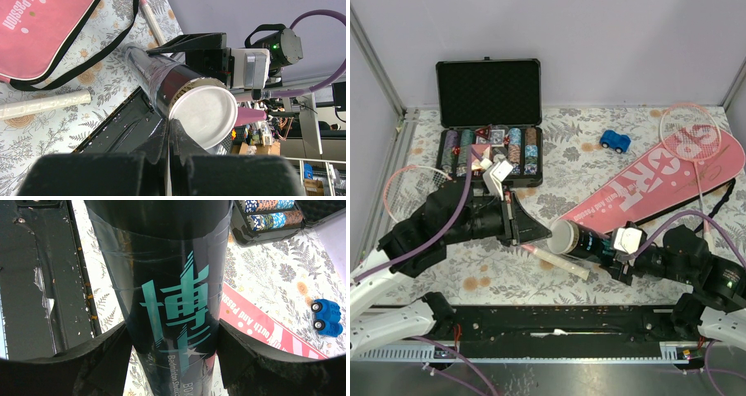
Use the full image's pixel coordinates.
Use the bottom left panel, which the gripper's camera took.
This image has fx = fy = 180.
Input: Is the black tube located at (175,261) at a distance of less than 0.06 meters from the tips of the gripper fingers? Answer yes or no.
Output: no
